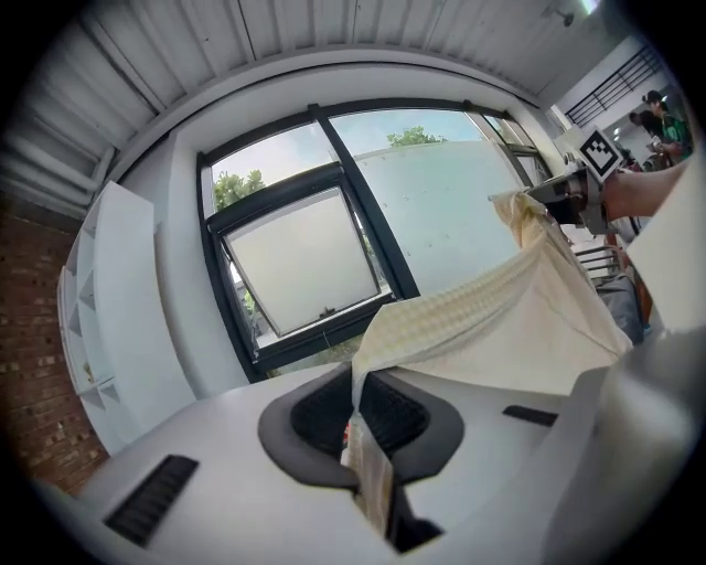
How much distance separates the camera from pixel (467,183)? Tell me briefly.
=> Pixel (467,183) lies at roughly 98.8 cm from the camera.
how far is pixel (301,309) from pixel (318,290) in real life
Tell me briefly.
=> In the real scene, pixel (318,290) and pixel (301,309) are separated by 17.2 cm, point to point.
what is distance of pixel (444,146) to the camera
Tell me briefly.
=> The distance between the lens and pixel (444,146) is 100.2 cm.
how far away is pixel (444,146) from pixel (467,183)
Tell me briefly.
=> Taking depth into account, pixel (467,183) and pixel (444,146) are 37.0 cm apart.
